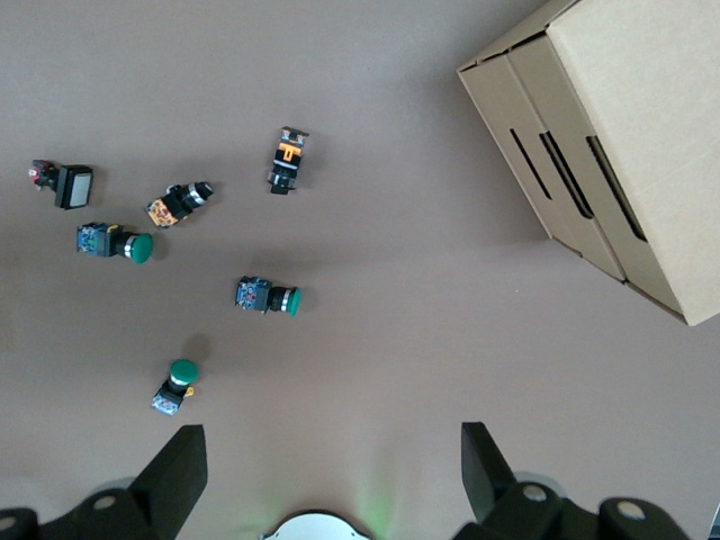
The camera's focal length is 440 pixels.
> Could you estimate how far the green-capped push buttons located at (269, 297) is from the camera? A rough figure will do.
about 56 cm
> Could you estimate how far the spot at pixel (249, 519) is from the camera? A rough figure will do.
about 71 cm
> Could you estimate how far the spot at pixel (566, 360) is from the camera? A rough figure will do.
about 62 cm
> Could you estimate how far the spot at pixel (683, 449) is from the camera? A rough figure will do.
about 68 cm
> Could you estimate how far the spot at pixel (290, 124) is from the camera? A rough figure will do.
about 51 cm
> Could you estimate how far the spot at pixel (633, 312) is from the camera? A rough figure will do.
about 60 cm
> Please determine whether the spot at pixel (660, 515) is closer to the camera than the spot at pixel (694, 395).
yep
